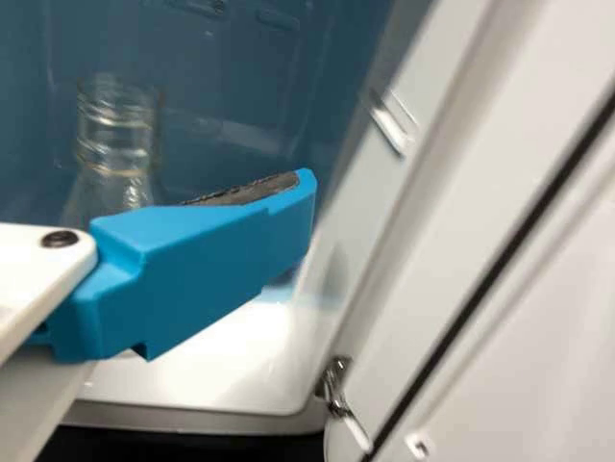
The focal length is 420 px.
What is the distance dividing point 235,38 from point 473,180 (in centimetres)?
22.2

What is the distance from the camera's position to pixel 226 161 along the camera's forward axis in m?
0.349

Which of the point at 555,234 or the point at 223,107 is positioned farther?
the point at 223,107

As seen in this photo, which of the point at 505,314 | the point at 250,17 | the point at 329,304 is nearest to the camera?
the point at 505,314

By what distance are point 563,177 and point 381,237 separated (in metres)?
0.067

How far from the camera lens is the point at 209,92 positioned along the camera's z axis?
31.7 cm

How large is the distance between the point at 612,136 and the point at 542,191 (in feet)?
0.071

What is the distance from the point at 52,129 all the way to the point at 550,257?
34.1 cm

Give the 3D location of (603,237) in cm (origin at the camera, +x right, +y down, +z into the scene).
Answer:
(8.1, 0.1, 11.4)

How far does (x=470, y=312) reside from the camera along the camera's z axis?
14.5 centimetres

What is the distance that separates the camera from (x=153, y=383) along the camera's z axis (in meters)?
0.225

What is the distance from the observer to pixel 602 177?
11.1 centimetres

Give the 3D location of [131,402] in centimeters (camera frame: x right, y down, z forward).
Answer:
(-8.7, 8.7, 21.4)

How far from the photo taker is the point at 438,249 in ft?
0.506

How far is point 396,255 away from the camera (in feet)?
0.562

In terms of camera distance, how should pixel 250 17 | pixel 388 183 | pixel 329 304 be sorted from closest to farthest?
1. pixel 388 183
2. pixel 329 304
3. pixel 250 17

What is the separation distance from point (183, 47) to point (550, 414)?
0.976 ft

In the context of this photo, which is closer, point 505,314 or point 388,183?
point 505,314

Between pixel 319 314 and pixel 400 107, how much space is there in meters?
0.114

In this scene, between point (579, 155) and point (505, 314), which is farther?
point (505, 314)

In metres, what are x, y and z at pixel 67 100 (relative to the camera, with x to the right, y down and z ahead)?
(-0.175, -0.097, 0.314)

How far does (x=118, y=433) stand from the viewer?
0.227 meters

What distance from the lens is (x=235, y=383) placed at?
237 millimetres
